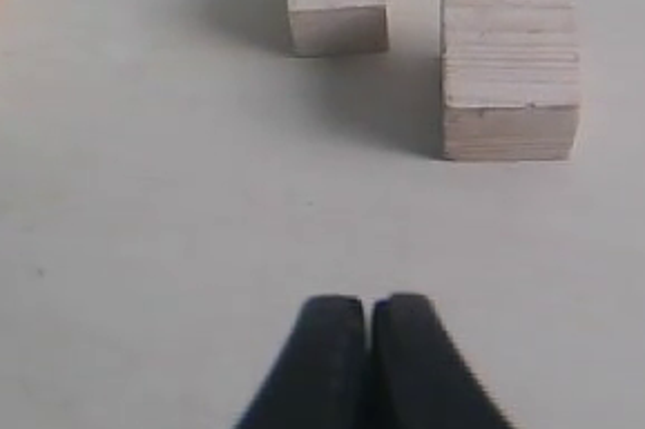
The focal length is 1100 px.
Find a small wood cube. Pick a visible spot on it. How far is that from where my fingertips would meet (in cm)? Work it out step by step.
Where the fingertips would meet: at (367, 383), depth: about 12.0 cm
Small wood cube: at (507, 43), depth: about 41.0 cm
Forward = object depth - fingertip depth = 41.0 - 12.0 = 29.0 cm
Right of the fingertips: about 5.6 cm
Down from the fingertips: about -4.5 cm
Total distance = sqrt(forward^2 + right^2 + down^2) = sqrt(29.0^2 + 5.6^2 + (-4.5)^2) = 29.9 cm
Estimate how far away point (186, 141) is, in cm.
45.8
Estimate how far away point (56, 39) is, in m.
0.49
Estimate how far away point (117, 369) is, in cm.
41.6
